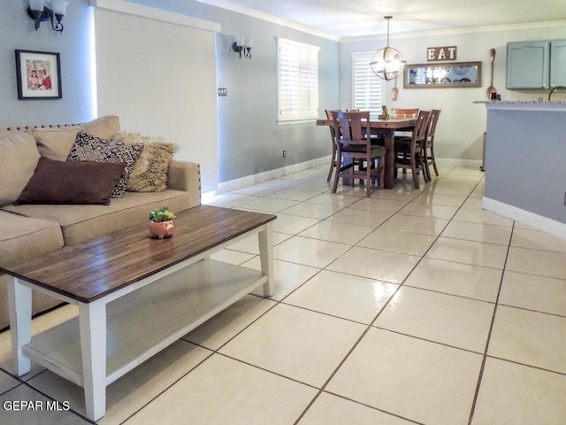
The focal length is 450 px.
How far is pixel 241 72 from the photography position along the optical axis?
223 inches

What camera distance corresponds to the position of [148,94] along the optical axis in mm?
4340

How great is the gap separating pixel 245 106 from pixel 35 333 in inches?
165

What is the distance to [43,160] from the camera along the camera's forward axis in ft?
9.33

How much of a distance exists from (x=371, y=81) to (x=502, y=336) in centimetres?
669

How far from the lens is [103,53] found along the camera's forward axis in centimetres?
385

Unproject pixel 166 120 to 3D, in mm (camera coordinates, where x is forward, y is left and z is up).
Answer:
(4582, 1176, 926)

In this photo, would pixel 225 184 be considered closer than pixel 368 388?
No

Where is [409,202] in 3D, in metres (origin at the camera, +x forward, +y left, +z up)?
(4.88, -1.37, 0.11)

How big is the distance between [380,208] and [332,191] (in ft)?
3.04

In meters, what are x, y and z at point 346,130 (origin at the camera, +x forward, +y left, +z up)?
(5.17, -0.72, 0.93)

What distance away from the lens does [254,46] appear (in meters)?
5.83

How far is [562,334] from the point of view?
2092mm

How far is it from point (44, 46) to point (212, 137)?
6.76 feet

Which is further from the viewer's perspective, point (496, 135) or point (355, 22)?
point (355, 22)

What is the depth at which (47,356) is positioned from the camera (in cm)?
171

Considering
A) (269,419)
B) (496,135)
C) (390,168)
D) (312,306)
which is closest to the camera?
(269,419)

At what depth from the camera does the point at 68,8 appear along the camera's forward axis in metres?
3.59

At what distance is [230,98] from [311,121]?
2.23 meters

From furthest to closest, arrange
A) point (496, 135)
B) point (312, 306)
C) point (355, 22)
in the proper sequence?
point (355, 22)
point (496, 135)
point (312, 306)

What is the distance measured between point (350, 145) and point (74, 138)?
3192 mm

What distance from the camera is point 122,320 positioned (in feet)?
6.55
